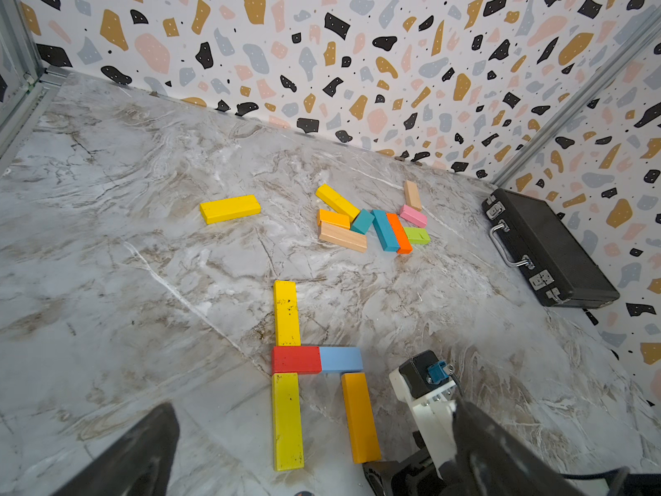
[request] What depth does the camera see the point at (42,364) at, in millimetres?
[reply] 247 millimetres
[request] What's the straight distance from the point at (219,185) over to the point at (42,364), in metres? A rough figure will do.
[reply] 0.31 metres
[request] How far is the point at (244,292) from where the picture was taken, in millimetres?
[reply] 374 millimetres
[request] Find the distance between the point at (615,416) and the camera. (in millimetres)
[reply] 529 millimetres
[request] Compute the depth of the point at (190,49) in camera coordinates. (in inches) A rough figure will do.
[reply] 21 inches
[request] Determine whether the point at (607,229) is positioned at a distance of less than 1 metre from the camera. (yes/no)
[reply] yes
